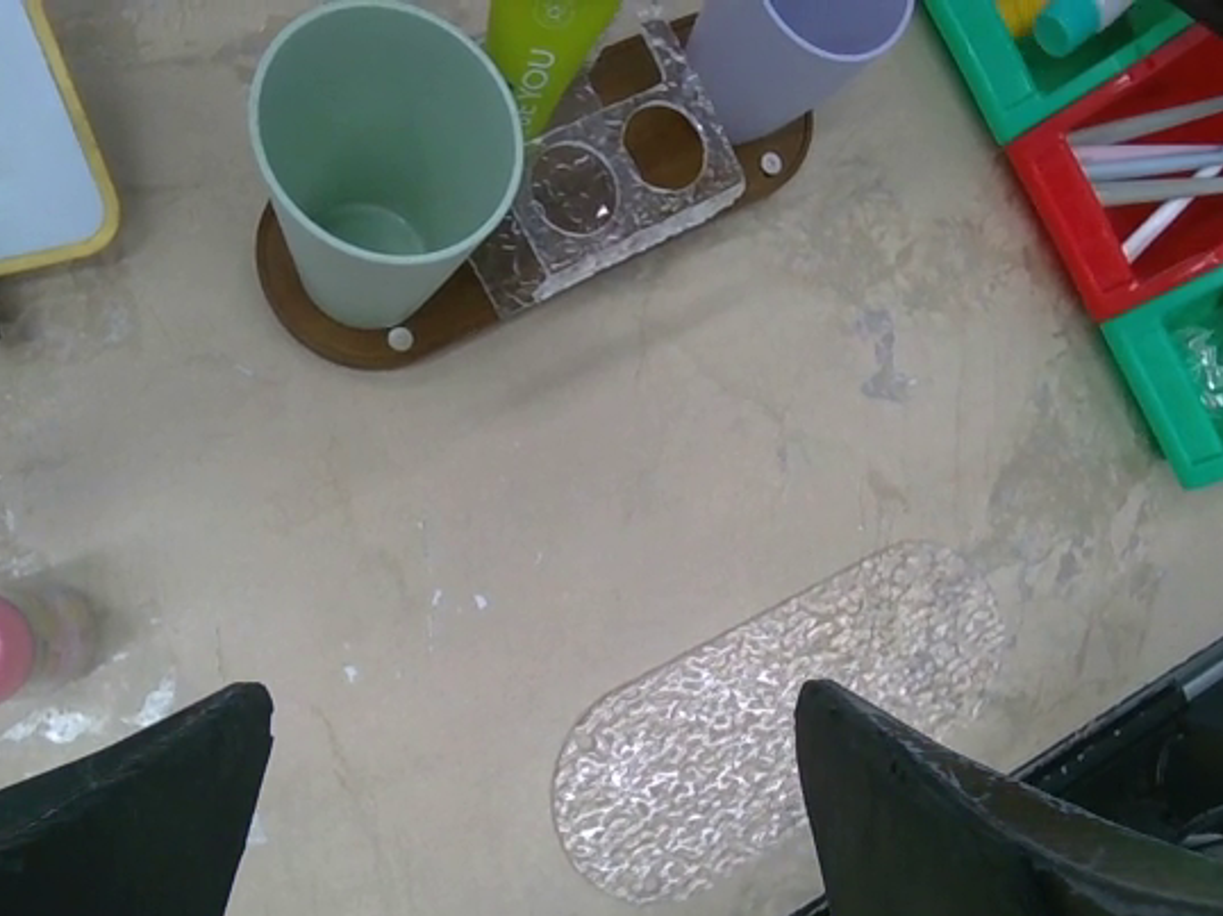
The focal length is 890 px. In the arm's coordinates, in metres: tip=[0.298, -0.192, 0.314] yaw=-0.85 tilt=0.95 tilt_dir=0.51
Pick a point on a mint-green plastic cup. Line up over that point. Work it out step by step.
Mint-green plastic cup: at (383, 119)
Where the gripper would land: (386, 655)
Offset right in the picture ≈ -0.014 m
Offset up in the picture ≈ 0.210 m
Picture right, in the arm's axes = (cos(yaw), sin(yaw)) = (cos(-0.85), sin(-0.85)) = (0.660, -0.751)
Picture up, in the arm's axes = (-sin(yaw), cos(yaw)) = (0.751, 0.660)
Move = offset right × picture right + offset up × picture up = -0.014 × (0.660, -0.751) + 0.210 × (0.751, 0.660) = (0.148, 0.149) m
Target = tip + move = (0.298, -0.192) + (0.148, 0.149) = (0.446, -0.043) m
Distance to move = √(0.148² + 0.149²) = 0.210 m
Lined up to begin with (within 0.02 m)? 0.210 ≥ 0.02, so no
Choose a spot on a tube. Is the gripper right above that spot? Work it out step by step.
Tube: at (539, 39)
Where the gripper would land: (386, 655)
Offset right in the picture ≈ 0.036 m
Offset up in the picture ≈ 0.220 m
Picture right, in the arm's axes = (cos(yaw), sin(yaw)) = (cos(-0.85), sin(-0.85)) = (0.660, -0.751)
Picture up, in the arm's axes = (-sin(yaw), cos(yaw)) = (0.751, 0.660)
Move = offset right × picture right + offset up × picture up = 0.036 × (0.660, -0.751) + 0.220 × (0.751, 0.660) = (0.189, 0.118) m
Target = tip + move = (0.298, -0.192) + (0.189, 0.118) = (0.487, -0.074) m
Distance to move = √(0.189² + 0.118²) = 0.223 m
Lined up (within 0.02 m)? 0.223 ≥ 0.02, so no
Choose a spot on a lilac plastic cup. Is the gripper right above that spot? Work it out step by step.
Lilac plastic cup: at (774, 57)
Where the gripper would land: (386, 655)
Offset right in the picture ≈ 0.146 m
Offset up in the picture ≈ 0.254 m
Picture right, in the arm's axes = (cos(yaw), sin(yaw)) = (cos(-0.85), sin(-0.85)) = (0.660, -0.751)
Picture up, in the arm's axes = (-sin(yaw), cos(yaw)) = (0.751, 0.660)
Move = offset right × picture right + offset up × picture up = 0.146 × (0.660, -0.751) + 0.254 × (0.751, 0.660) = (0.287, 0.058) m
Target = tip + move = (0.298, -0.192) + (0.287, 0.058) = (0.585, -0.134) m
Distance to move = √(0.287² + 0.058²) = 0.293 m
Lined up (within 0.02 m)? 0.293 ≥ 0.02, so no
